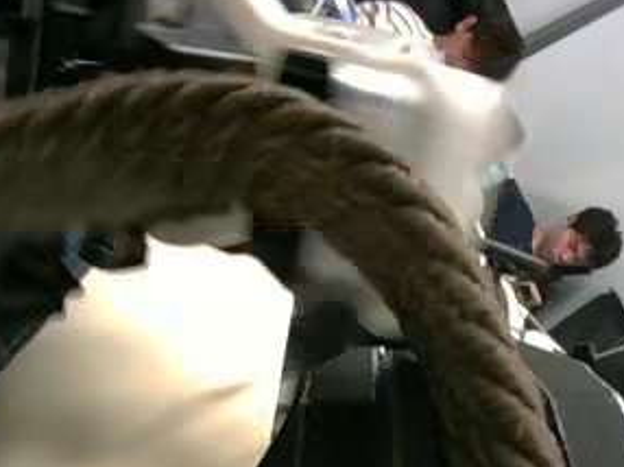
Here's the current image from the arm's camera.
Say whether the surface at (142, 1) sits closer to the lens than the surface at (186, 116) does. Nope.
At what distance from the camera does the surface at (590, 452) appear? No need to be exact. 0.06 m.
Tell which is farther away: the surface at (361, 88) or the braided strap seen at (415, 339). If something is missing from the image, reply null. The surface at (361, 88).
